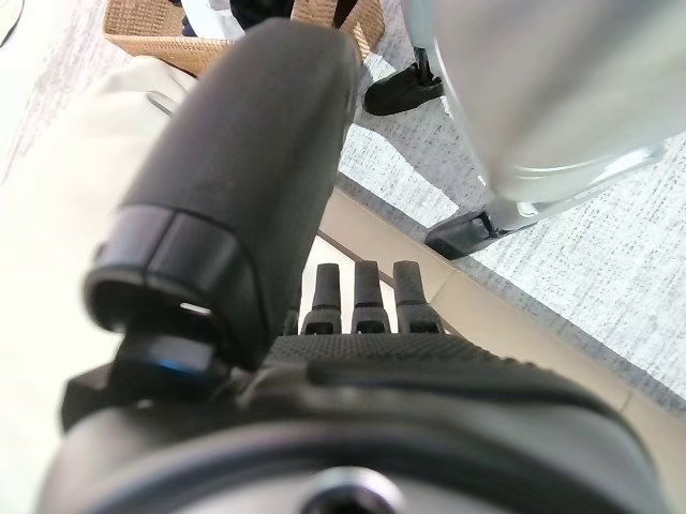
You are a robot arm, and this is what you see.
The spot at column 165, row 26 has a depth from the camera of 31.1 inches.
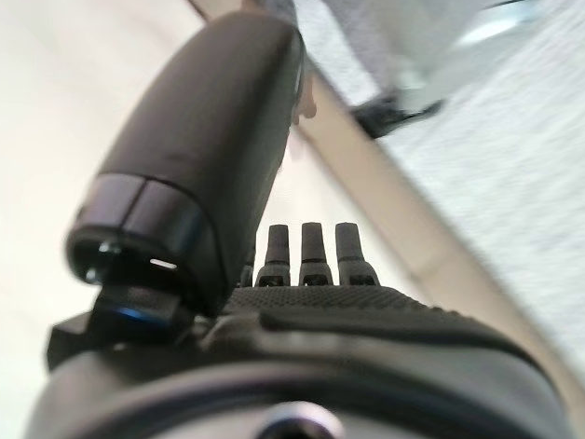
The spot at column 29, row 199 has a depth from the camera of 11.0 inches.
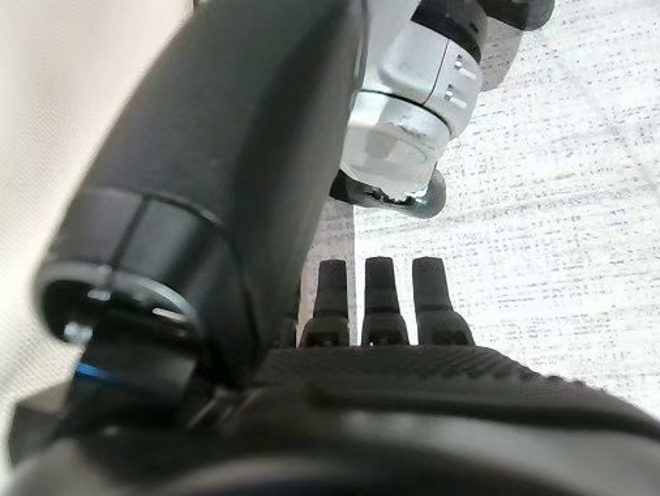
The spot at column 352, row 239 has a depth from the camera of 26.1 inches.
